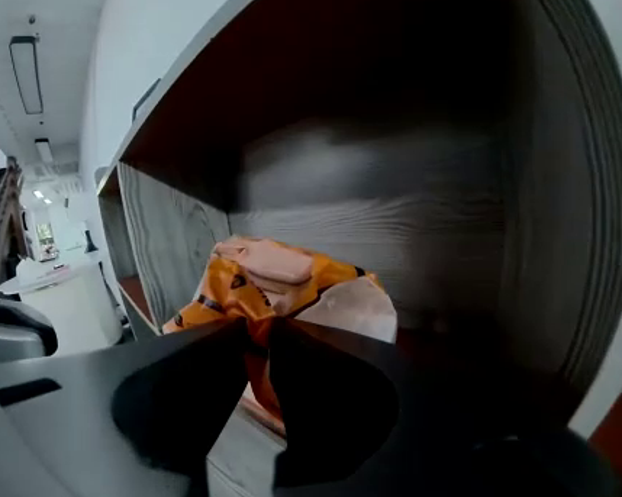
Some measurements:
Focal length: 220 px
Estimate the true distance between point (245,186) and point (235,113). Use millimetres. Roughly is fine.
116mm
From where this photo was taken, how far away is point (334,202)? Use millimetres. Roughly is fine.
198mm
Can you tell me whether point (94,52) or point (147,267) is closer to the camera?
point (147,267)
